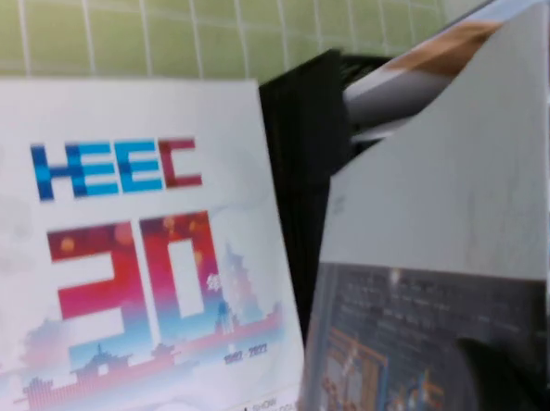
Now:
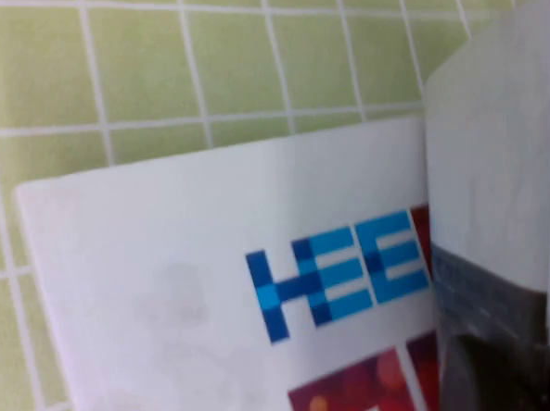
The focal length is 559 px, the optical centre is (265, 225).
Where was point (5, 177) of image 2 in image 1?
out of view
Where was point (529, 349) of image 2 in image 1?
on the gripper
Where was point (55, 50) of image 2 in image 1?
out of view
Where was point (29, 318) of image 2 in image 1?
out of view
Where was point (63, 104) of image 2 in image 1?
out of view
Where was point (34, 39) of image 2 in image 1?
out of view
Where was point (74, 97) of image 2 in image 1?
out of view
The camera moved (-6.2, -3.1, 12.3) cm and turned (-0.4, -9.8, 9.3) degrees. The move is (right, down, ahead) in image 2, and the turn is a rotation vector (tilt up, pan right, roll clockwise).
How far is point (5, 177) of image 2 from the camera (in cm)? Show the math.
Match in image 1: out of view, so can't triangulate
Depth: about 20.1 cm
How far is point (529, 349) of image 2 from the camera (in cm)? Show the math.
Match in image 1: it moves with the camera, so can't triangulate
Depth: about 10.6 cm
